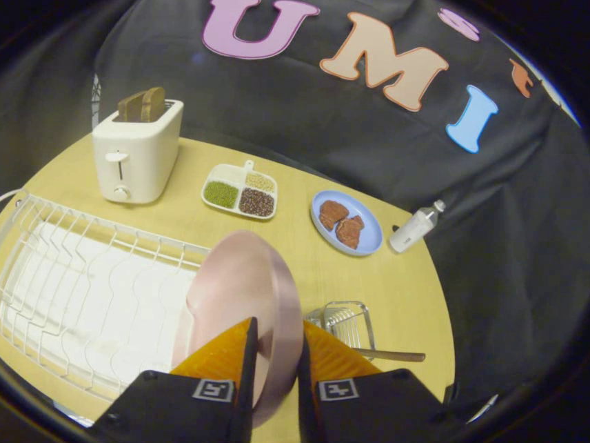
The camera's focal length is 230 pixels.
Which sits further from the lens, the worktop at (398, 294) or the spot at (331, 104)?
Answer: The spot at (331, 104).
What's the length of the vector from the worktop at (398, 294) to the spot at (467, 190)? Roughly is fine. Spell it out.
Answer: Six hundred twenty-nine millimetres.
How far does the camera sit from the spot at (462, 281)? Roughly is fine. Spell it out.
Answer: Seven hundred twenty-three millimetres.
